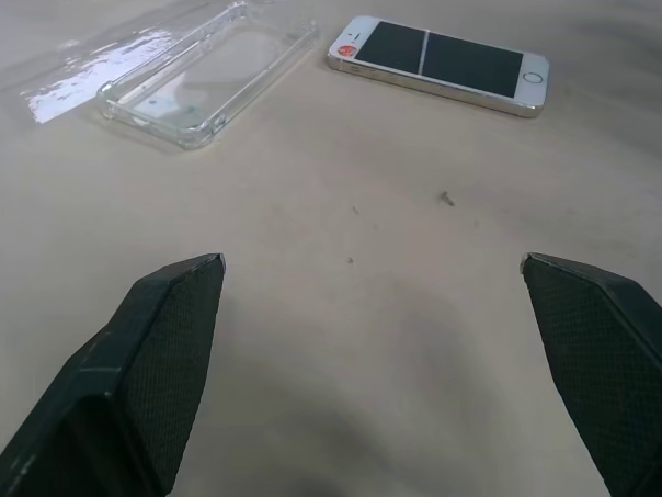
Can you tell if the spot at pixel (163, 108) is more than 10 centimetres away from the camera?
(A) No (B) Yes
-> B
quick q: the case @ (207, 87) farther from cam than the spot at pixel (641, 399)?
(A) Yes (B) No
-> A
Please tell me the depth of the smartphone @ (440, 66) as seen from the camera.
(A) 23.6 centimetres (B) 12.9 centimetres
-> A
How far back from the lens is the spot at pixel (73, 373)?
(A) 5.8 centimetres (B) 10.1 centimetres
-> A
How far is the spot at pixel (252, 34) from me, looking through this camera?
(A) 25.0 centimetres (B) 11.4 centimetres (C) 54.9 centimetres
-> A
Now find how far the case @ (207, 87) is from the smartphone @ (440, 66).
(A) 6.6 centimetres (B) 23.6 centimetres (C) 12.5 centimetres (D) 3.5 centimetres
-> C
